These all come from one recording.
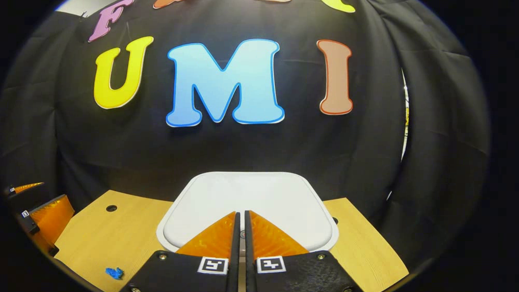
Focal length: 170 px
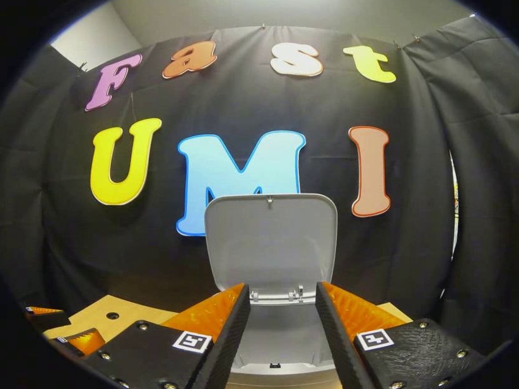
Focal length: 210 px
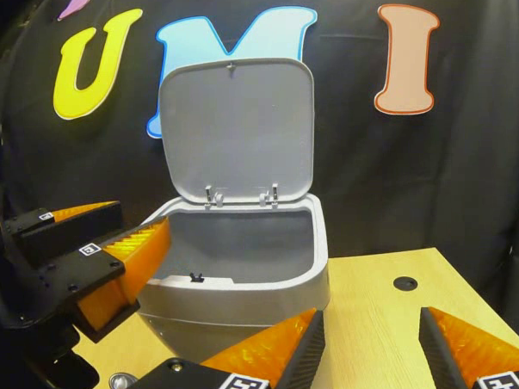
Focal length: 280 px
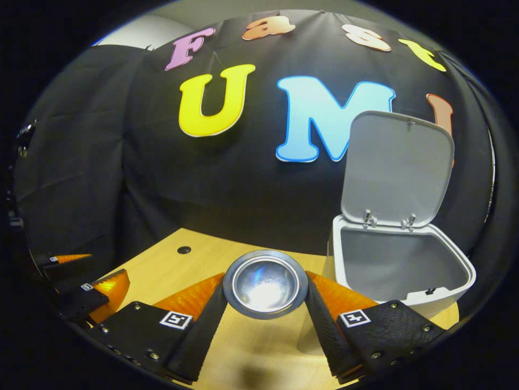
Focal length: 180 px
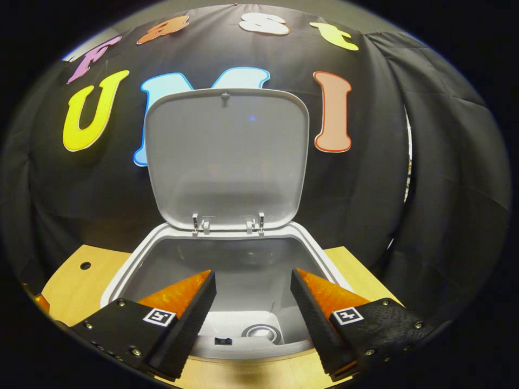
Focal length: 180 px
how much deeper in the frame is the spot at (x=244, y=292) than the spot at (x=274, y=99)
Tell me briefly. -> 12.5 cm, approximately.
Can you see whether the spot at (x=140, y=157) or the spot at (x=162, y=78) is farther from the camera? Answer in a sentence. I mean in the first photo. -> I think the spot at (x=140, y=157).
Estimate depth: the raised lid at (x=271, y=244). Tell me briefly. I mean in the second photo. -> Roughly 27.9 cm from the viewpoint.
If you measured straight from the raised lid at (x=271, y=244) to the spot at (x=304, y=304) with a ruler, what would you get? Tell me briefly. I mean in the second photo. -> Roughly 14.8 cm.
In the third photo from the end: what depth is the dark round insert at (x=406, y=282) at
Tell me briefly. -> 51.0 cm or so.
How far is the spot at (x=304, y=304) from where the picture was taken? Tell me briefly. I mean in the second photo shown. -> 29.1 cm.
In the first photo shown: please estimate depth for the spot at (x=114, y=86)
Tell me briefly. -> Estimated at 38.0 cm.
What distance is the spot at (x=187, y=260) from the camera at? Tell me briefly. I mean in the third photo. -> About 38.9 cm from the camera.
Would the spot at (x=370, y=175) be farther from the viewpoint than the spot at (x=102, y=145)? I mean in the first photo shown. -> Yes
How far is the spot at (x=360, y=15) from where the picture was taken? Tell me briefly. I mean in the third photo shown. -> Estimated at 44.0 cm.
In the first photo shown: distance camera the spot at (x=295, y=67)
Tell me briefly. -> Depth: 45.2 cm.
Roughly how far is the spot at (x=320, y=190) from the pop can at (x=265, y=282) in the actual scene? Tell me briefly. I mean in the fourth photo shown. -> About 40.6 cm, straight-line.
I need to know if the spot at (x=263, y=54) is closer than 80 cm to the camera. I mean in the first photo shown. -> Yes
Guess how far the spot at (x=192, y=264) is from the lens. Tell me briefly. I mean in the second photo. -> 52.6 cm from the camera.
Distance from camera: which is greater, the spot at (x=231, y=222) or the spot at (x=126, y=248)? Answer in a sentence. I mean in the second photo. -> The spot at (x=126, y=248) is further away.
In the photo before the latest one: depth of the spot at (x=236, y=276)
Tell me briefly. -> Approximately 11.5 cm.
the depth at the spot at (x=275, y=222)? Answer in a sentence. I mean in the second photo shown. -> It's about 27.3 cm away.
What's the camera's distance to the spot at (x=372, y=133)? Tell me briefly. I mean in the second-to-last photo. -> 18.9 cm, roughly.
